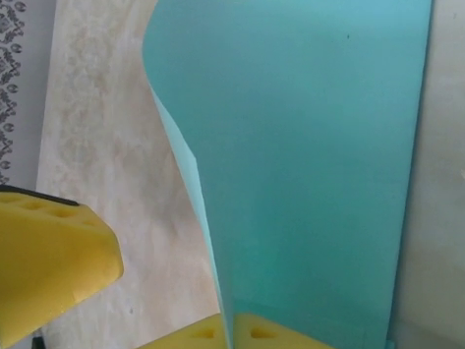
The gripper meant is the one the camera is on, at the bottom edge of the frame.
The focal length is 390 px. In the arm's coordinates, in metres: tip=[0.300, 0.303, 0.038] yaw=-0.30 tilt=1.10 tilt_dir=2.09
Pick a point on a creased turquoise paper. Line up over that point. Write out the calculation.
Creased turquoise paper: at (286, 88)
Going straight down, the gripper lands at: (289, 326)
Error right in the picture ≈ 0.002 m
Error up in the picture ≈ 0.068 m
Picture right, in the arm's axes = (cos(yaw), sin(yaw)) = (cos(-0.30), sin(-0.30)) = (0.955, -0.296)
Picture up, in the arm's axes = (-sin(yaw), cos(yaw)) = (0.296, 0.955)
Move = error right * picture right + error up * picture up = 0.002 * (0.955, -0.296) + 0.068 * (0.296, 0.955) = (0.022, 0.064) m
Target = tip + move = (0.300, 0.303) + (0.022, 0.064) = (0.322, 0.367) m
Length of the move = sqrt(0.022^2 + 0.064^2) = 0.068 m
Lined up before moving (within 0.02 m)? 0.068 >= 0.02, so no
